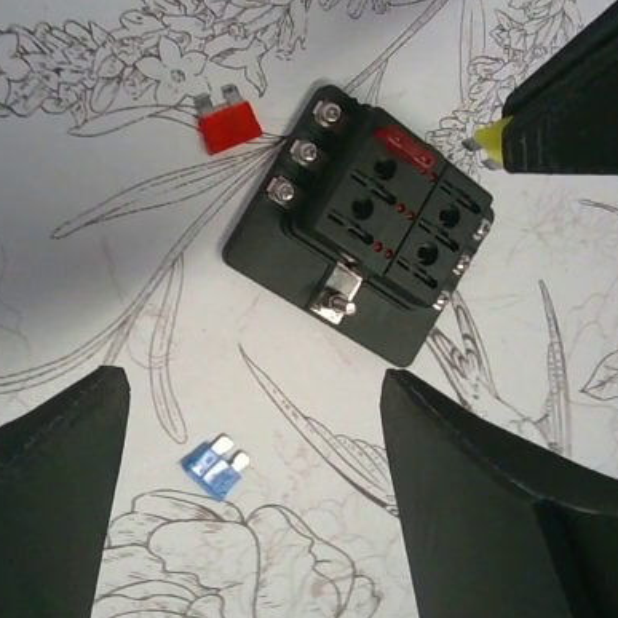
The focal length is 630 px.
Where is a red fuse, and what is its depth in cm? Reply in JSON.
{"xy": [229, 123], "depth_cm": 20.4}
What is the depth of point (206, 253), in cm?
21.1
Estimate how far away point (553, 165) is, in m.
0.154
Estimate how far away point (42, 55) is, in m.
0.185
